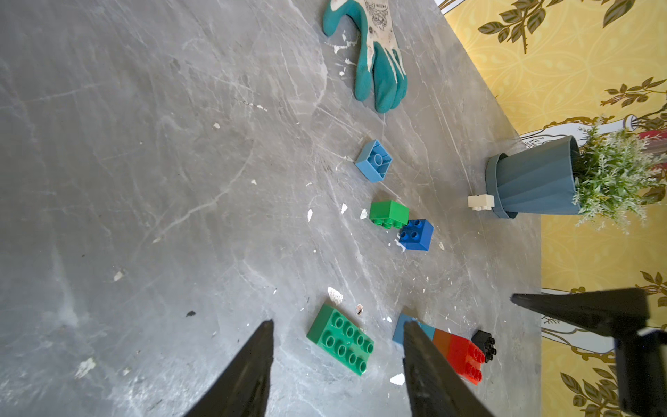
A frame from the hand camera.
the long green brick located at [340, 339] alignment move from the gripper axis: right: 5 mm, then down: 113 mm
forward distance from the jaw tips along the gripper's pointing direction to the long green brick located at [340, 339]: 75 mm
